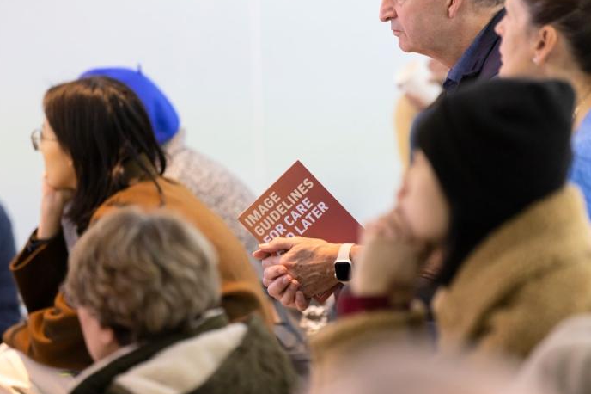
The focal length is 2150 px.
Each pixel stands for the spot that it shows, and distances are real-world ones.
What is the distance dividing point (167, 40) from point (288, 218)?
16.4ft

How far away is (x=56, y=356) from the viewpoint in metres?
6.00

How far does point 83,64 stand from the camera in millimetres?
10146

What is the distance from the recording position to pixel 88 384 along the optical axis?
3.93 metres

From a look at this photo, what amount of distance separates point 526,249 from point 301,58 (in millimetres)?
7264

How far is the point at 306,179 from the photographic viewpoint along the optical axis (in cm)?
509

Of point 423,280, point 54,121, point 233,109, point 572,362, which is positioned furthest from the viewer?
point 233,109

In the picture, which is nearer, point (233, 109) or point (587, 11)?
point (587, 11)

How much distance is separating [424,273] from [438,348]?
1268mm

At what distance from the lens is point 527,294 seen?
2.64 m

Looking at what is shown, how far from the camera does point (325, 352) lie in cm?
276

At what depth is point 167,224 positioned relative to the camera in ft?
13.1

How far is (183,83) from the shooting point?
1012cm

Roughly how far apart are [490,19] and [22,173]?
17.6 feet

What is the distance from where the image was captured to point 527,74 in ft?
13.0

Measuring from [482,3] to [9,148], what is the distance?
17.4ft

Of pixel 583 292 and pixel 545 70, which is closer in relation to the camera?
pixel 583 292

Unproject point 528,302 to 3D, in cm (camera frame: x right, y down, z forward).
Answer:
(29, 13, 264)

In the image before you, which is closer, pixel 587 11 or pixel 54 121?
pixel 587 11

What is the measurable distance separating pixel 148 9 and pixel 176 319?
6237 millimetres

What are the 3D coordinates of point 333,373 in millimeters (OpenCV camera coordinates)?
(48, 221, 2701)

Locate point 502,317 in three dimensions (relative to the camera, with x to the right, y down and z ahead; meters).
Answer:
(0.26, 0.15, 2.65)

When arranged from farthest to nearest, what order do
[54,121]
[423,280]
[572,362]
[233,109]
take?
[233,109] → [54,121] → [423,280] → [572,362]
